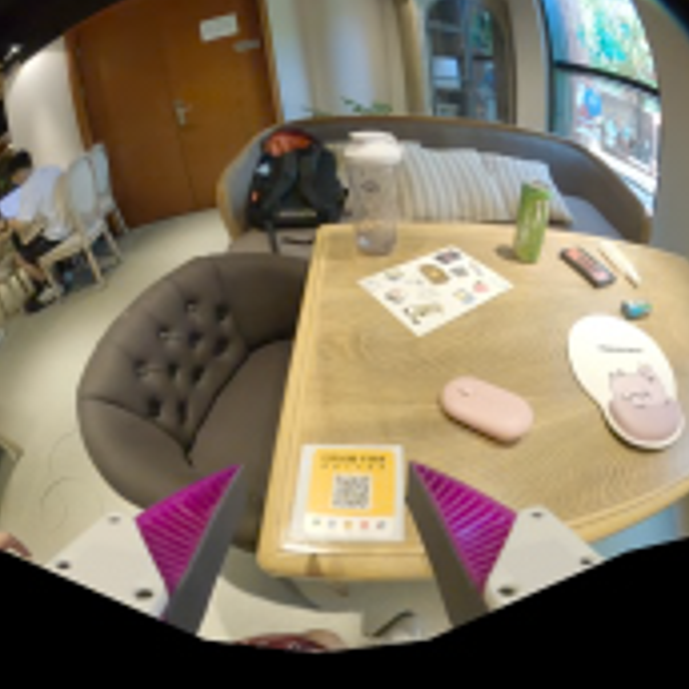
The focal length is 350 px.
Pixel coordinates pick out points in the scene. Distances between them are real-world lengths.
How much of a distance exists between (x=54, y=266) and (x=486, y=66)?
153.41 inches

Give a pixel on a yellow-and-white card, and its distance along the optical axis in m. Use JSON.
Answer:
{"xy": [350, 490], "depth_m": 0.311}

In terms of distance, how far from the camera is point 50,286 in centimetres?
202.9

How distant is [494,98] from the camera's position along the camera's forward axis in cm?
223.5

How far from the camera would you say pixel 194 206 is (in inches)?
117.40

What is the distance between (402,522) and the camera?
0.933 ft

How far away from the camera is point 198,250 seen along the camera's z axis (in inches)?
92.05

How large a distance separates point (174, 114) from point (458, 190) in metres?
2.69

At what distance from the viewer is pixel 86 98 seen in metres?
1.96

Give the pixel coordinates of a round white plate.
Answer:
(622, 366)

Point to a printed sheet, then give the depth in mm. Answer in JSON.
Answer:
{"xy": [438, 286], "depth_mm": 534}

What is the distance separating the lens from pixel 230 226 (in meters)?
1.25

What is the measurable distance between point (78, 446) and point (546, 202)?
170.3cm

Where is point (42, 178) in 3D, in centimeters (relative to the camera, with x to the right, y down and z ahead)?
(-198.9, -110.9, 143.6)

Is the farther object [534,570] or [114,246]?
[114,246]

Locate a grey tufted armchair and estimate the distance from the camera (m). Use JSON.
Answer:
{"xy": [190, 358], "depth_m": 0.695}

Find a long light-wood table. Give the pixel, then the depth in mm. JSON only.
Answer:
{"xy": [534, 366], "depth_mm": 404}

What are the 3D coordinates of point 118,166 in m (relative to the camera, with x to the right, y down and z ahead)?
(-2.162, -1.734, 2.537)

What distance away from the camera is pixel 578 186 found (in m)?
1.37

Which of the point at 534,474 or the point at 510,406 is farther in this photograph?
the point at 510,406

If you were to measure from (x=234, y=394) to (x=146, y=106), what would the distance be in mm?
3106

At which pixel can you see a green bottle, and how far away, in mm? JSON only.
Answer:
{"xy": [530, 222], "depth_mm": 531}

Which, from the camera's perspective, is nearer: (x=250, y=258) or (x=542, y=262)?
(x=542, y=262)
